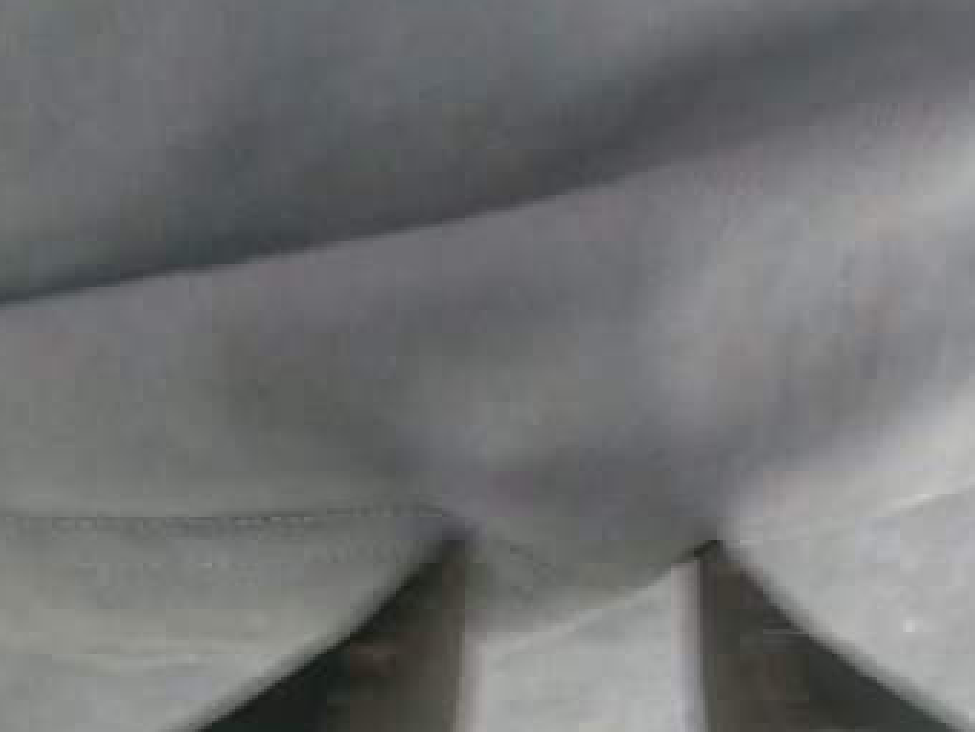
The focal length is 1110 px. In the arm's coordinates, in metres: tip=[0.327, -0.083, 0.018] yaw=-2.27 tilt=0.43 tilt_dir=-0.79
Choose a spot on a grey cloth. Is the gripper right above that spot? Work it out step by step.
Grey cloth: pixel (919, 167)
Spot straight below the gripper: (563, 553)
Offset right in the image ≈ 0.040 m
Offset up in the image ≈ 0.053 m
Image right, in the arm's axes = (cos(yaw), sin(yaw)) = (cos(-2.27), sin(-2.27)) = (-0.644, -0.765)
Image up, in the arm's axes = (-sin(yaw), cos(yaw)) = (0.765, -0.644)
Move = offset right × image right + offset up × image up = 0.040 × (-0.644, -0.765) + 0.053 × (0.765, -0.644) = (0.015, -0.065) m
Target = tip + move = (0.327, -0.083) + (0.015, -0.065) = (0.342, -0.148) m
Length of the move = √(0.015² + (-0.065)²) = 0.067 m
Lined up (within 0.02 m)? 0.067 ≥ 0.02, so no
